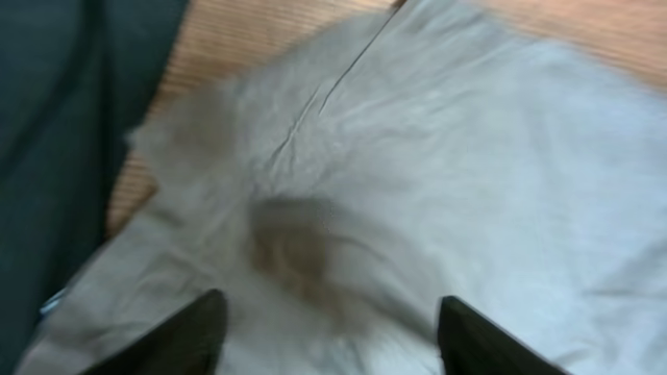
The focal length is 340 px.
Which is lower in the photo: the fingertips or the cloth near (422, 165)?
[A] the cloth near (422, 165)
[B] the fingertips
B
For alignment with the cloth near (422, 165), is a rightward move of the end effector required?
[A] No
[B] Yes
B
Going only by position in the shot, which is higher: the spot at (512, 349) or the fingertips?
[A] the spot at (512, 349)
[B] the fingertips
B
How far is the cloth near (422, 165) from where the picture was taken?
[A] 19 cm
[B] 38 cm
A
